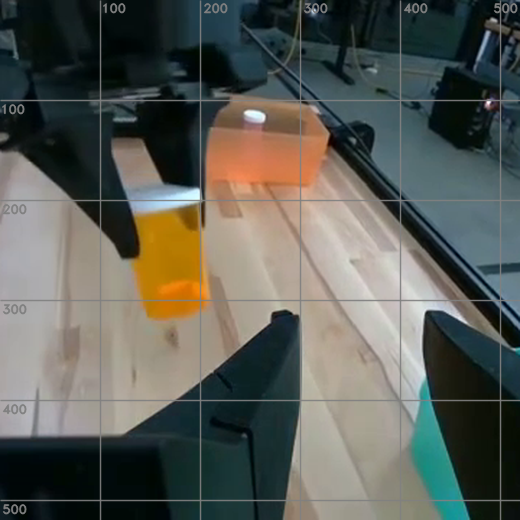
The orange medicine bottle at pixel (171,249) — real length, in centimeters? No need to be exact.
7 cm
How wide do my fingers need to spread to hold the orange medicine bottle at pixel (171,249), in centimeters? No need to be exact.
3 cm
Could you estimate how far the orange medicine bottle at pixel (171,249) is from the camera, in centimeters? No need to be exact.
26 cm
